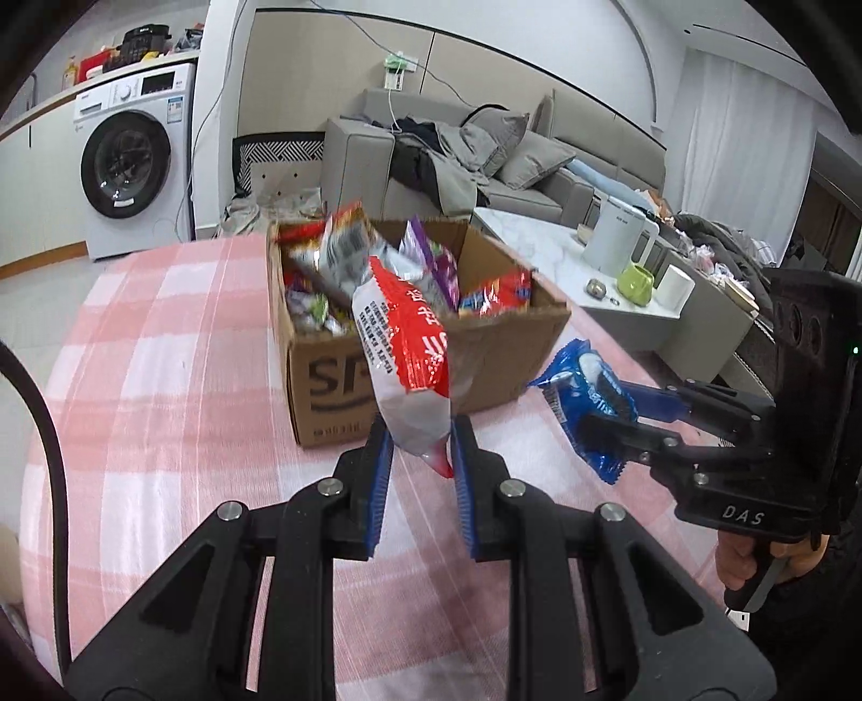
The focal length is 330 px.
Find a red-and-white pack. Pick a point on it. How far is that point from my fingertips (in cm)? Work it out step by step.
Where the fingertips would meet: at (421, 425), depth ~ 13.1 cm
Red-and-white pack: at (402, 337), depth ~ 10.3 cm
Ahead = object depth - fingertip depth = 10.3 - 13.1 = -2.8 cm
Right of the fingertips ~ -0.6 cm
Down from the fingertips ~ -3.5 cm
Distance = sqrt(ahead**2 + right**2 + down**2) = sqrt((-2.8)**2 + (-0.6)**2 + (-3.5)**2) = 4.5 cm
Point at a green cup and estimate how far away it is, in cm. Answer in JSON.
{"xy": [635, 281], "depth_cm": 100.5}
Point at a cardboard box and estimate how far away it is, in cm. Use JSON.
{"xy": [495, 354], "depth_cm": 27.5}
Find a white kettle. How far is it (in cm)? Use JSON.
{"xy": [609, 252], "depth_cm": 112.1}
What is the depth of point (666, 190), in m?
3.284
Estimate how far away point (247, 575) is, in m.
0.055
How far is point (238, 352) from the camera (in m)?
0.352
